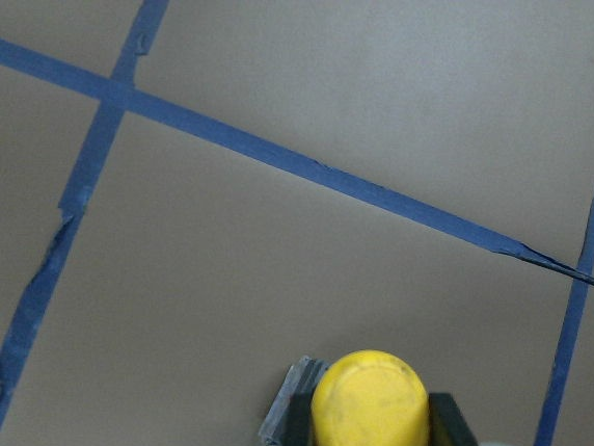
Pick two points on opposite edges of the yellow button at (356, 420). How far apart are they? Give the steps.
Actual size: about 3.5 cm
Opposite edges: (314, 420), (428, 420)
Apparent size = 428 - 314 = 114 px
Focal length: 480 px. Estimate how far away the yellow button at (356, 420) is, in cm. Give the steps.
Distance = focal length * actual size / apparent size = 480 * 3.5 / 114 = 14.7 cm
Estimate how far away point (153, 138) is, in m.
0.199
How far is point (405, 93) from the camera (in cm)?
23.1
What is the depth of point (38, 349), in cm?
18.4
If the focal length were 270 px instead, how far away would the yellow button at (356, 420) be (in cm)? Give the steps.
Distance = focal length * actual size / apparent size = 270 * 3.5 / 114 = 8.3 cm
